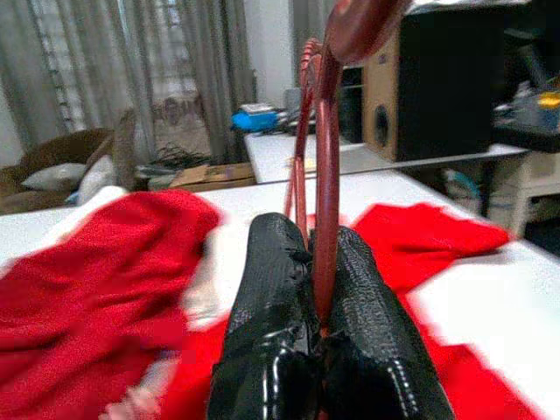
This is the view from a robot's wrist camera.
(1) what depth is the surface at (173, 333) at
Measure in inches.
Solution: roughly 11.1 in
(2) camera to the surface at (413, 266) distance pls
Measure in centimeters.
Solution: roughly 41.8 cm
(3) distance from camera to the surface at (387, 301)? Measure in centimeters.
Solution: roughly 6.3 cm
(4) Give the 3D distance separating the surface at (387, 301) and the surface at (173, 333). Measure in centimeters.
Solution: roughly 25.4 cm
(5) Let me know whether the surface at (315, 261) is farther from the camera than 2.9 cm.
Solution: yes
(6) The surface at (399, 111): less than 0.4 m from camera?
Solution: no
